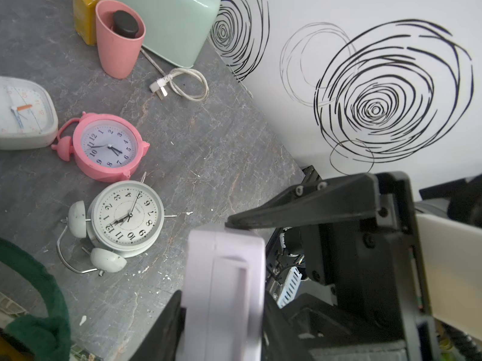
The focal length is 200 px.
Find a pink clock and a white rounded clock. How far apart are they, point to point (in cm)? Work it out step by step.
Pink clock: at (107, 146), depth ≈ 34.4 cm
White rounded clock: at (6, 112), depth ≈ 28.3 cm
Offset in the image plane ≈ 11.2 cm
Depth offset = 34.4 - 28.3 = 6.1 cm
Distance = √(offset in the image plane² + depth offset²) = √(11.2² + 6.1²) = 12.8 cm
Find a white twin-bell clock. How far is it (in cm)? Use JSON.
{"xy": [125, 218], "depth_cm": 31.3}
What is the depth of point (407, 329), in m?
0.103
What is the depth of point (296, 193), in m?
0.150
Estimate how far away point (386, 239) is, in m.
0.108
